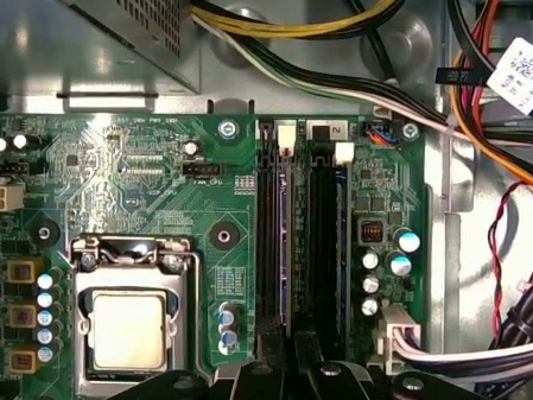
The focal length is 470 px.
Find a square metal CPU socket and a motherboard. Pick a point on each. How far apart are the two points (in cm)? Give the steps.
Square metal CPU socket: at (129, 341), depth: about 18.7 cm
Motherboard: at (71, 258), depth: about 19.0 cm
Offset across the image: about 4.1 cm
Depth offset = 19.0 - 18.7 = 0.3 cm
Distance = sqrt(offset across the image^2 + depth offset^2) = sqrt(4.1^2 + 0.3^2) = 4.1 cm
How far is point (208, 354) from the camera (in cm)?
19.1
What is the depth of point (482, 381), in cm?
13.4
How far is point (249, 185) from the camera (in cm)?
19.0
